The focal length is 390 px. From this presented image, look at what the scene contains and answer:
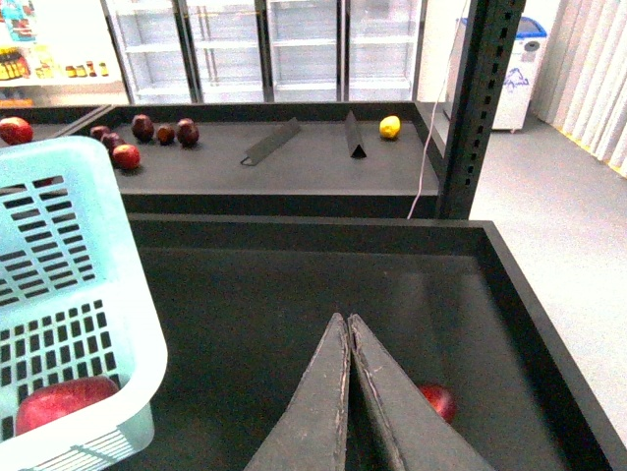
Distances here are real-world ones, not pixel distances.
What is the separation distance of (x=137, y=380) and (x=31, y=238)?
0.28 meters

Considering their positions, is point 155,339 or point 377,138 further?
point 377,138

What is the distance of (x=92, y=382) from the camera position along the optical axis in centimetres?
34.2

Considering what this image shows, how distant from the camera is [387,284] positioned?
0.72 m

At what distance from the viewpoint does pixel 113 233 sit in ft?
0.95

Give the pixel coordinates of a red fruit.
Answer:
[438, 401]

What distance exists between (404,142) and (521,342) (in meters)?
0.85

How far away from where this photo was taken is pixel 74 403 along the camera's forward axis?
32.6 centimetres

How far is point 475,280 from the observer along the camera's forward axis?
72.6cm

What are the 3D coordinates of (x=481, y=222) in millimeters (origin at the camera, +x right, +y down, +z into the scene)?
(329, -25, 766)

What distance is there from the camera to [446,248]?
2.548 ft

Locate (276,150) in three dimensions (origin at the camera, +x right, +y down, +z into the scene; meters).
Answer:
(-0.117, -0.267, 1.244)

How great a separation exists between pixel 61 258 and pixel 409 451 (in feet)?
1.53

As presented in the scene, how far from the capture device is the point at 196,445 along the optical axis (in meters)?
0.46

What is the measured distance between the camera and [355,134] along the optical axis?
1.25 meters

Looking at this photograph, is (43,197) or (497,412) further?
(497,412)

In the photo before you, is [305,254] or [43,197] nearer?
[43,197]

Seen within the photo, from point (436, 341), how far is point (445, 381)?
73 mm
